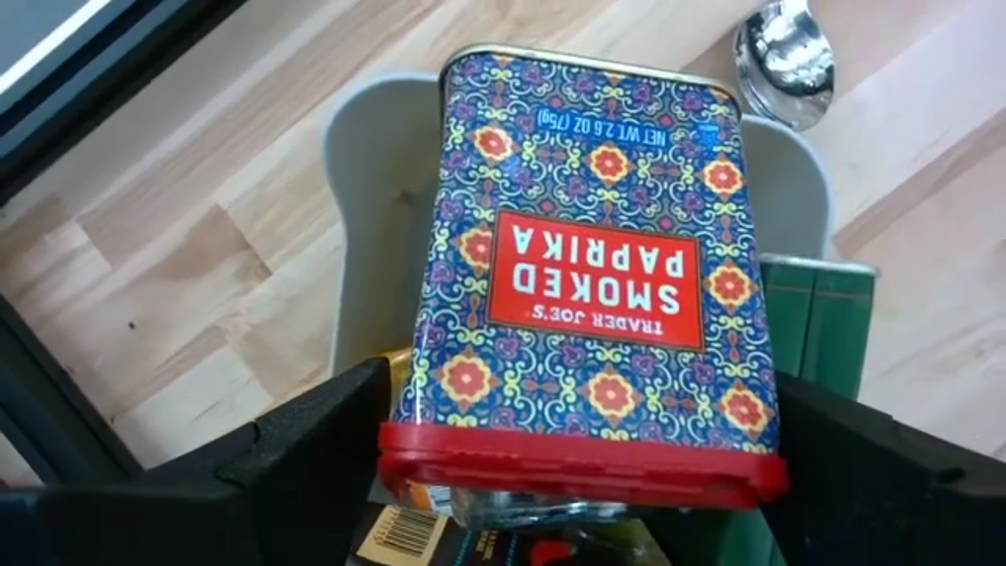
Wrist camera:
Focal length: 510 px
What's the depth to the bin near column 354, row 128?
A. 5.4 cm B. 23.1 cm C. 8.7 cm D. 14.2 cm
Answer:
D
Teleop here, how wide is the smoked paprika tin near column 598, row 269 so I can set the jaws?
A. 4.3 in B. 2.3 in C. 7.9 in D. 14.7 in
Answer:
B
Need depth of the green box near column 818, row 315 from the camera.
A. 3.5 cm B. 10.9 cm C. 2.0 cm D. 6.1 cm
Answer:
B
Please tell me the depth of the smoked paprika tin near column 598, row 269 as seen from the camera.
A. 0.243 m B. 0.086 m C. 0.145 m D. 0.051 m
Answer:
B
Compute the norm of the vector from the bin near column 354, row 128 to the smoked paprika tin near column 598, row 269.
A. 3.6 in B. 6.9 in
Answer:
A
